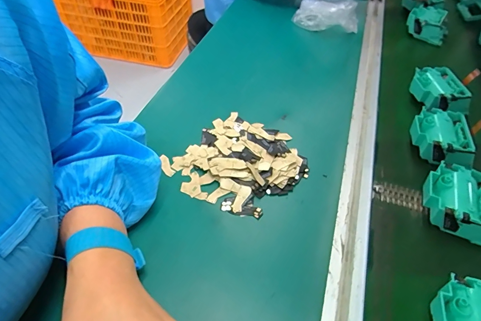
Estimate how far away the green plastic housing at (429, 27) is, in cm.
67.5
